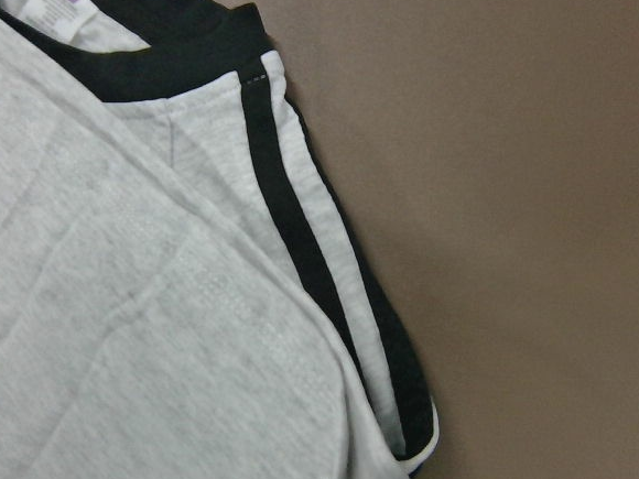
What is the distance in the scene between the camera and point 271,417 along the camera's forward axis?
18.1cm

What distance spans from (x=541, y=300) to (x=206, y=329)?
0.391 ft

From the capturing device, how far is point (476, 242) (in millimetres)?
182

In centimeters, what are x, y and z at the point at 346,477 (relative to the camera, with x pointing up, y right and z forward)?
(-7.9, 0.9, 17.0)

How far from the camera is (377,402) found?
7.05 inches

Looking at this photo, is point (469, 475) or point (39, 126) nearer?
point (469, 475)

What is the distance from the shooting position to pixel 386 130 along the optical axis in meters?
0.189

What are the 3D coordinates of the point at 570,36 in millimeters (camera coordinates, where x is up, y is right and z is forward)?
(73, 90, 183)

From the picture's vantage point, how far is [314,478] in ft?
0.581

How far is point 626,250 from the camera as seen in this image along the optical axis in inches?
6.85

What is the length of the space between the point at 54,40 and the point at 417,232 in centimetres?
16.8

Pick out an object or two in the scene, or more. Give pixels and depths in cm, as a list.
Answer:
- small white label (55, 3): 21.2 cm

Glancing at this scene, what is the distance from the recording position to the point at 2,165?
20.6 cm

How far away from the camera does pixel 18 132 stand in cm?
20.6

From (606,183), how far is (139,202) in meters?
0.170

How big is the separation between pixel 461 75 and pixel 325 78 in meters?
0.050
